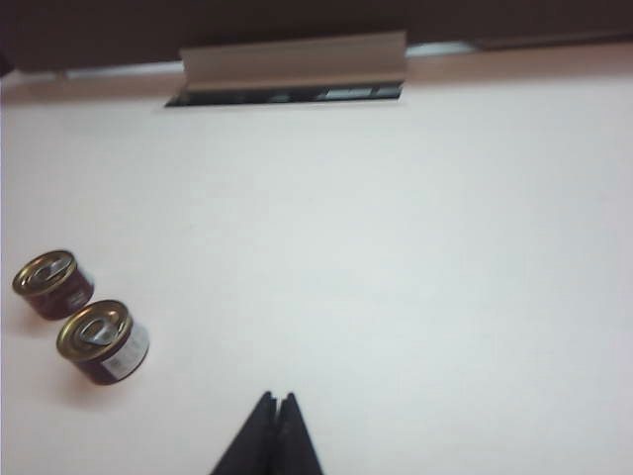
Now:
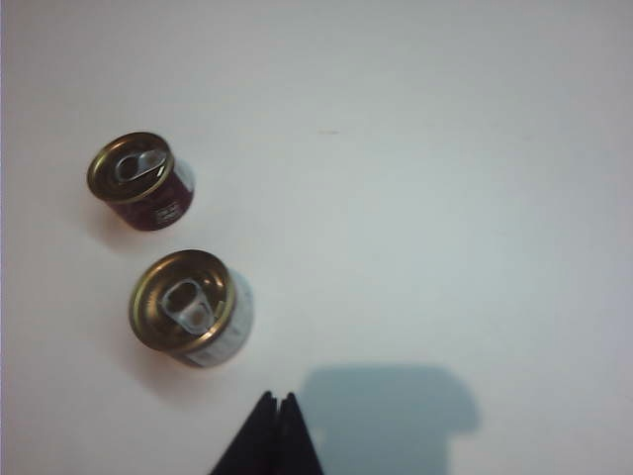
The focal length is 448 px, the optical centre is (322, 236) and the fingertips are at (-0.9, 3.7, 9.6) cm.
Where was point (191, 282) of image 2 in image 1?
[100, 319]
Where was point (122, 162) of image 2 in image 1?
[39, 271]
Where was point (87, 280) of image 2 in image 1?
[16, 361]
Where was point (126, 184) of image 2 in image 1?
[43, 283]
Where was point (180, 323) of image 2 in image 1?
[94, 342]
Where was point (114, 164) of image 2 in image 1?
[33, 274]
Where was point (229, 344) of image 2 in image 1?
[133, 355]
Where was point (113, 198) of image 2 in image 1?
[34, 291]
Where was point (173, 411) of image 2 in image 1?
[94, 416]
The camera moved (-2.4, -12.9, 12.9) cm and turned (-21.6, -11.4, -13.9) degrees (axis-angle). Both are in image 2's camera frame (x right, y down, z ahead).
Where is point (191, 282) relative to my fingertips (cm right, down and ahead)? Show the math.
Match in image 1: (100, 319)
Lens distortion: small
Corrected for the turn = (100, 319) rotated by (21.6, 11.4, 13.9) degrees = (206, 106)
Shift in y = 106 - 282 = -176 px
Pixels from centre = 106 - 236 = -130 px
Depth = (focal length * move down - pixels from centre * move ahead) / shift = (448 * (-12.9) - (-130) * 12.9) / (-176) = (-5779.2 - (-1677)) / (-176) = -4102.2 / (-176) = 23.3 cm
Right of the camera = (x - centre x) * depth / focal length = (191 - 322) * 23.3 / 448 = -6.8 cm
Down from the camera = (y - centre y) * depth / focal length = (282 - 236) * 23.3 / 448 = 2.4 cm
From the fingertips = (right, down, depth) - fingertips = (-6.8, 2.4, 23.3) - (-0.9, 3.7, 9.6) = (-5.9, -1.3, 13.7) cm
Between the fingers? no
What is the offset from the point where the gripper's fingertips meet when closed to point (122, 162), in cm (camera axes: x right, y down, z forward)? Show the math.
Match in image 1: (39, 271)
Lens distortion: small
Corrected for the turn = (39, 271) rotated by (21.6, 11.4, 13.9) degrees = (157, 46)
Shift in y = 46 - 162 = -116 px
Pixels from centre = 46 - 236 = -190 px
Depth = (focal length * move down - pixels from centre * move ahead) / shift = (448 * (-12.9) - (-190) * 12.9) / (-116) = (-5779.2 - (-2451)) / (-116) = -3328.2 / (-116) = 28.7 cm
Right of the camera = (x - centre x) * depth / focal length = (122 - 322) * 28.7 / 448 = -12.8 cm
Down from the camera = (y - centre y) * depth / focal length = (162 - 236) * 28.7 / 448 = -4.7 cm
From the fingertips = (right, down, depth) - fingertips = (-12.8, -4.7, 28.7) - (-0.9, 3.7, 9.6) = (-11.9, -8.4, 19.1) cm
Between the fingers? no
